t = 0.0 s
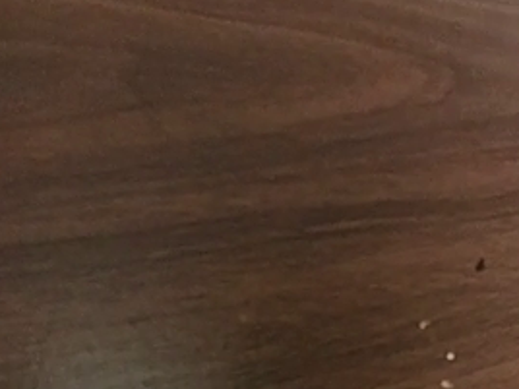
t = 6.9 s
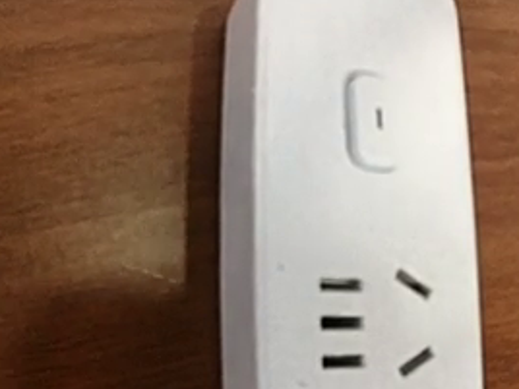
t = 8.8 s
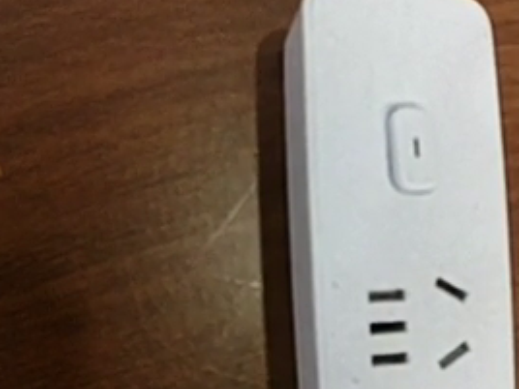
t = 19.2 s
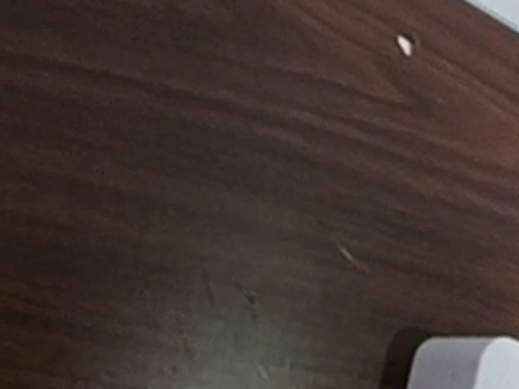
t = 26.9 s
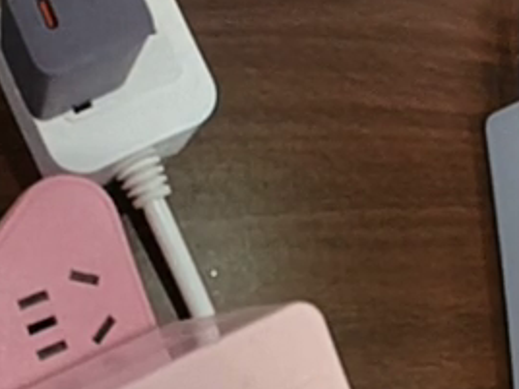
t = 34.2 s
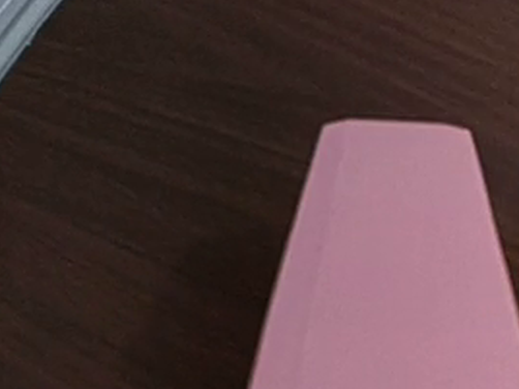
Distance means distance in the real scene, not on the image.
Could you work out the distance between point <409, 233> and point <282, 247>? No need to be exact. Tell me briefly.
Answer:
As the crow flies, point <409, 233> to point <282, 247> is 6in.
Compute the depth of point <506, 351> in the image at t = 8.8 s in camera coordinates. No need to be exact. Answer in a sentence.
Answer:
From the lens, point <506, 351> in the image at t = 8.8 s is about 5in away.
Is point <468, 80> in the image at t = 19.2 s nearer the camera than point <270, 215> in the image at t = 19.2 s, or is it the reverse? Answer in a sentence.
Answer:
From the camera's viewpoint, the closer of point <468, 80> in the image at t = 19.2 s and point <270, 215> in the image at t = 19.2 s is point <270, 215> in the image at t = 19.2 s.
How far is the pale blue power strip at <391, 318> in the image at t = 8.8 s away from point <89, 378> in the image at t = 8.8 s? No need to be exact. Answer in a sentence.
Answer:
As the crow flies, the pale blue power strip at <391, 318> in the image at t = 8.8 s to point <89, 378> in the image at t = 8.8 s is 3in.
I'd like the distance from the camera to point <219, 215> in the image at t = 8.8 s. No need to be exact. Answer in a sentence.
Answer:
The z-distance from the camera to point <219, 215> in the image at t = 8.8 s is 6in.
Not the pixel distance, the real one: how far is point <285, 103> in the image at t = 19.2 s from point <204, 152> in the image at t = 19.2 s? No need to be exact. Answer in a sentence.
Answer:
Going straight from point <285, 103> in the image at t = 19.2 s to point <204, 152> in the image at t = 19.2 s covers 1in.
